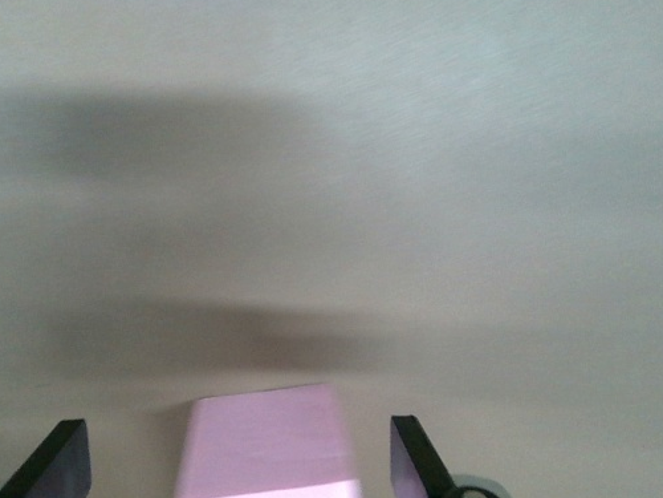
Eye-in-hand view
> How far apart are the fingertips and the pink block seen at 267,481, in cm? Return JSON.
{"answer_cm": 1.9}
